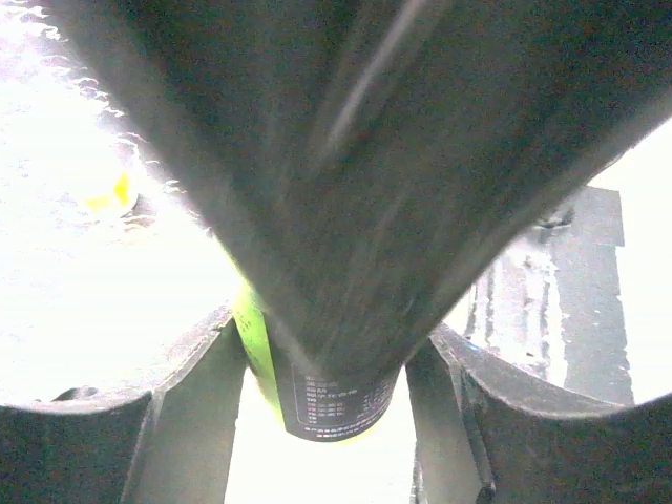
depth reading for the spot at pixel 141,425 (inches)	2.5
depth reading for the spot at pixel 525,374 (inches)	3.5
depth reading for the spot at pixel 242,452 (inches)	13.0
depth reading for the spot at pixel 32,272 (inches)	16.4
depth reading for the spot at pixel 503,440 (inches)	2.5
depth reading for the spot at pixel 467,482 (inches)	3.1
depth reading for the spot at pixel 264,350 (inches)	4.3
